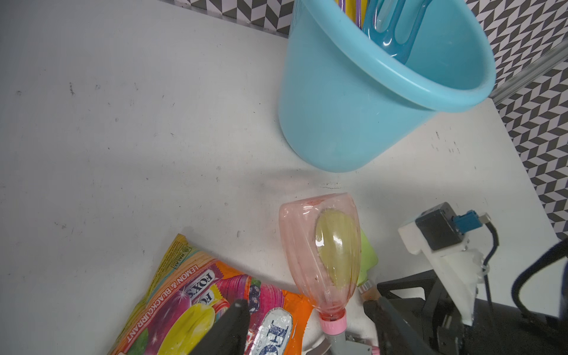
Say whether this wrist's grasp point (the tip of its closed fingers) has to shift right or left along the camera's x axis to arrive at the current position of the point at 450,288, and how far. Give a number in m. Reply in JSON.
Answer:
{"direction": "right", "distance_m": 0.128}

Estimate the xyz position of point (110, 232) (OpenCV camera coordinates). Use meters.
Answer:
(-0.191, 0.042, 0.202)

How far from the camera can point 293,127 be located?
25.2 centimetres

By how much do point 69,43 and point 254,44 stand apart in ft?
0.813

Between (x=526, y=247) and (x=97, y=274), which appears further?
(x=526, y=247)

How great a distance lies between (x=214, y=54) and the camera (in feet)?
1.052

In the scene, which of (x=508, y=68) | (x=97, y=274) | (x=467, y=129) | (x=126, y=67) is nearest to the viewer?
(x=97, y=274)

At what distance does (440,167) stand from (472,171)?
0.100 m

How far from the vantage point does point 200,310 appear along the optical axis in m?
0.180

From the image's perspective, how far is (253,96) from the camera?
31.6 centimetres

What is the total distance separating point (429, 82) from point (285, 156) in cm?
19.4

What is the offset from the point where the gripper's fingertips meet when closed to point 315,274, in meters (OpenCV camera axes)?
(0.017, 0.030, 0.102)

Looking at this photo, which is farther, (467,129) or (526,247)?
(467,129)

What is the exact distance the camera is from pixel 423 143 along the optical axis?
1.380ft

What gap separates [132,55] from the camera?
10.86 inches

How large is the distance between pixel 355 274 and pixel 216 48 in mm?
375

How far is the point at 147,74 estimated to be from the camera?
273mm

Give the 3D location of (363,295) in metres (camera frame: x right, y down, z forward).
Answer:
(0.085, 0.131, 0.261)

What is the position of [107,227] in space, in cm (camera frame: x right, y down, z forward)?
(-19.5, 3.8, 20.3)

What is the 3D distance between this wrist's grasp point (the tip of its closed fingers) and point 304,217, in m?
0.109

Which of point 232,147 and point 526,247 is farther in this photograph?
point 526,247

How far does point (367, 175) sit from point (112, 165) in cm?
34.6

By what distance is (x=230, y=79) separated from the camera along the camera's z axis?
31.3cm

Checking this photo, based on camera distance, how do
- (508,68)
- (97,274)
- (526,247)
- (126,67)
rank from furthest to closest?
1. (508,68)
2. (526,247)
3. (126,67)
4. (97,274)

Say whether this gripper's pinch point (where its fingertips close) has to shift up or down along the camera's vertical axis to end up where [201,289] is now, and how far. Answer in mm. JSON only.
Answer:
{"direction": "down", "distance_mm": 40}

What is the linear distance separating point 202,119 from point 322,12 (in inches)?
8.15

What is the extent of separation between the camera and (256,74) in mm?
335
